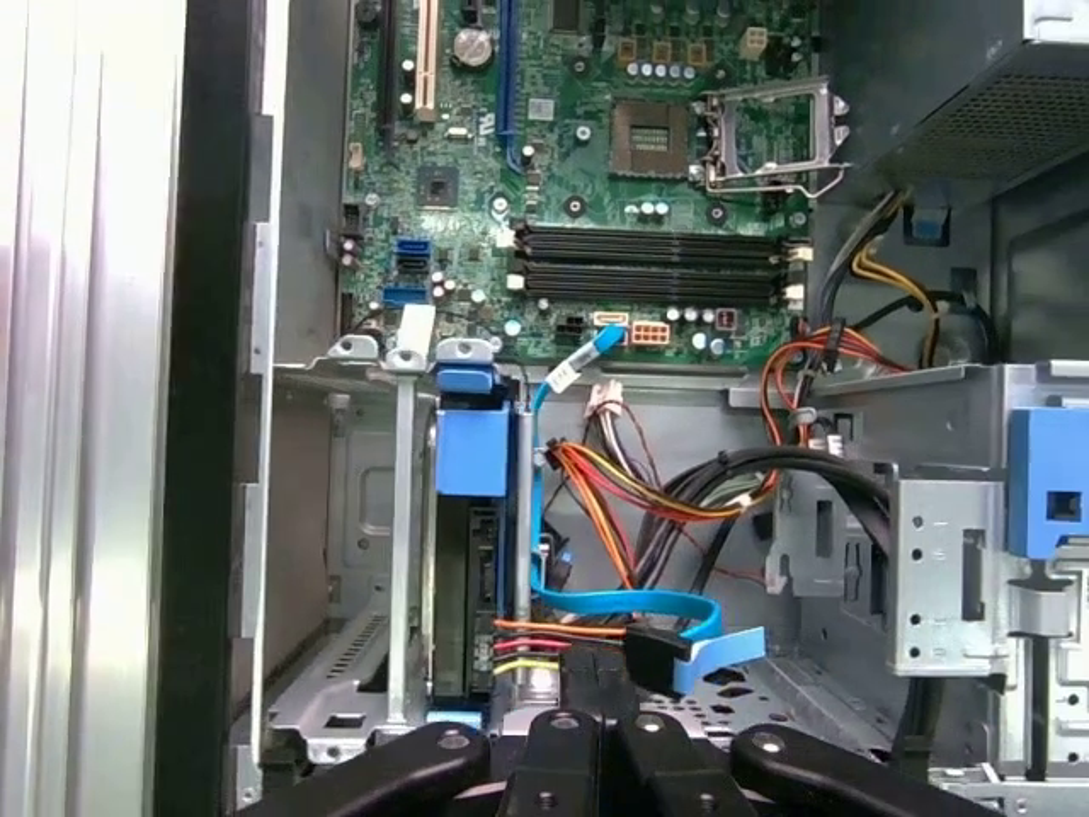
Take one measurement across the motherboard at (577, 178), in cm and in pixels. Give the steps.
Physical size ~ 24.5 cm
Edges: (344, 175), (815, 183)
Apparent size = sqrt((815 - 344)**2 + (183 - 175)**2) = 471 px
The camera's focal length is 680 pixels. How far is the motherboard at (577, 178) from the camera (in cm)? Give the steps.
Distance from the camera = focal length * physical size / apparent size = 680 * 24.5 / 471 = 35.4 cm
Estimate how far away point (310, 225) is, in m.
0.31
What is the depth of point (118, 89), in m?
0.36
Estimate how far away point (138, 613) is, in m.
0.35
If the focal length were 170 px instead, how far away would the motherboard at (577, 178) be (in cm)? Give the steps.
Distance from the camera = focal length * physical size / apparent size = 170 * 24.5 / 471 = 8.8 cm
